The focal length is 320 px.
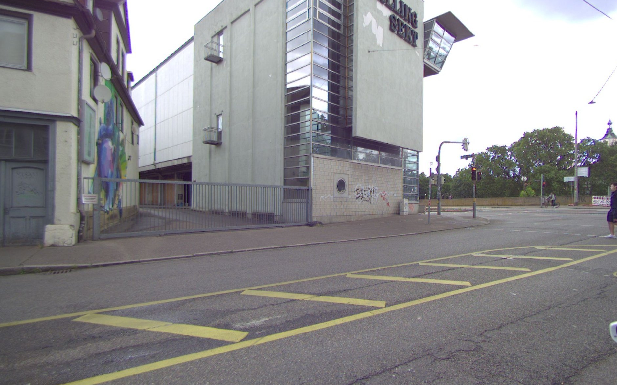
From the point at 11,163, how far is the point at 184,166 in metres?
29.3

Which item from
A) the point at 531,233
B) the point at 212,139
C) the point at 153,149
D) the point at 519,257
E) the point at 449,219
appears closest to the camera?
the point at 519,257

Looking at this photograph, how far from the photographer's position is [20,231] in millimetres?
9302

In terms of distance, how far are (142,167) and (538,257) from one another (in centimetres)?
4339

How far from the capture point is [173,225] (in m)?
14.4

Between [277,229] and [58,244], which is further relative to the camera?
[277,229]

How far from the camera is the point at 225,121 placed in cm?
2369

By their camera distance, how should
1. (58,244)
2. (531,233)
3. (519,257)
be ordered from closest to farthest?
(519,257) → (58,244) → (531,233)

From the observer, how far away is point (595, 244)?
923 centimetres

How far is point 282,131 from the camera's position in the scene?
1924 centimetres

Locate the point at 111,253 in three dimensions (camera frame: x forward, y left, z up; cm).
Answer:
(841, 508, -152)

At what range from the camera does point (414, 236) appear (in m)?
11.9

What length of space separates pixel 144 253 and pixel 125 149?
13324mm

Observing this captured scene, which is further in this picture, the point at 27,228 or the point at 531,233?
the point at 531,233

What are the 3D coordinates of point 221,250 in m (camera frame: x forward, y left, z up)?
(9.35, 2.52, -1.60)

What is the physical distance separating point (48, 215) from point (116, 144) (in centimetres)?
815

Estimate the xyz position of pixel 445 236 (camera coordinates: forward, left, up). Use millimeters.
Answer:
(11499, -4925, -1516)

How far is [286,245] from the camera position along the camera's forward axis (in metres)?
10.1

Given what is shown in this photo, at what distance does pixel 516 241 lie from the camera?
390 inches

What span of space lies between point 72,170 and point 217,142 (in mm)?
15002

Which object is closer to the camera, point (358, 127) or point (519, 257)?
point (519, 257)

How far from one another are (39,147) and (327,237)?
1368cm

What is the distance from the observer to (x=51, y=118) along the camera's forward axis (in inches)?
371
